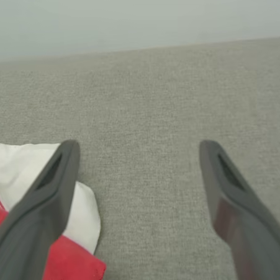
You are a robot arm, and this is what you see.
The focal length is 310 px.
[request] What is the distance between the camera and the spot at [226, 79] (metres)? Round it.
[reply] 0.34 m.
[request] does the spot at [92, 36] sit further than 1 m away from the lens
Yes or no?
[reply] No.
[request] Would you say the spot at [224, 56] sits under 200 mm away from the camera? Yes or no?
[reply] No.
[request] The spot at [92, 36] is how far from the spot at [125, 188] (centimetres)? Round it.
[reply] 43 cm.
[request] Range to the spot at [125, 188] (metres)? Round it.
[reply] 0.24 m.
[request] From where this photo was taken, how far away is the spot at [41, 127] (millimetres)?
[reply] 308 mm.
